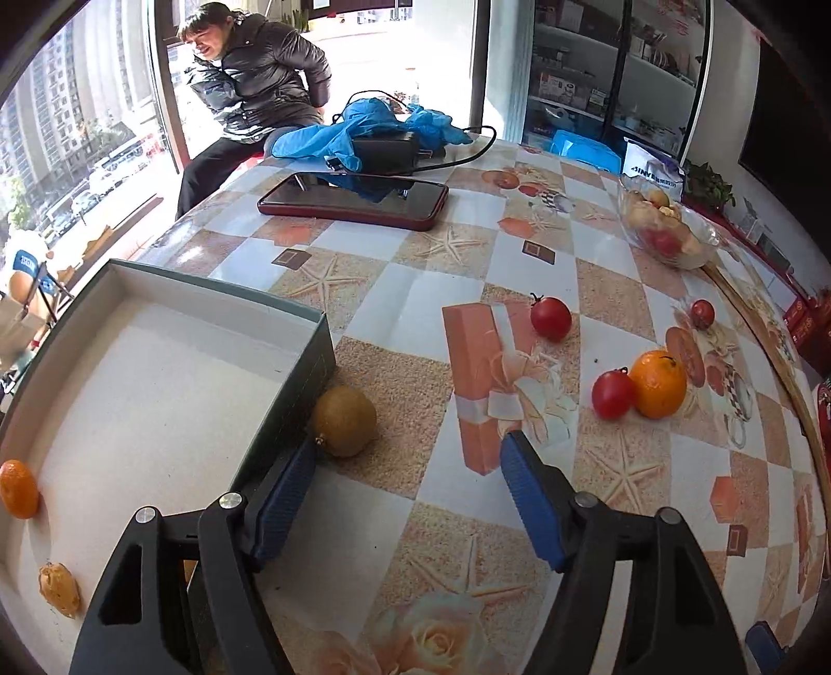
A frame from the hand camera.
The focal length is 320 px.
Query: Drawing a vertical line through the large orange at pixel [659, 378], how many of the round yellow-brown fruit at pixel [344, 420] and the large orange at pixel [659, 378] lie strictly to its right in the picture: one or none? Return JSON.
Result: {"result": "none"}
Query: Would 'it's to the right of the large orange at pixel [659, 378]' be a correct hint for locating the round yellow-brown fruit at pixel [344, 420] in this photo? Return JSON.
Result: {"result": "no"}
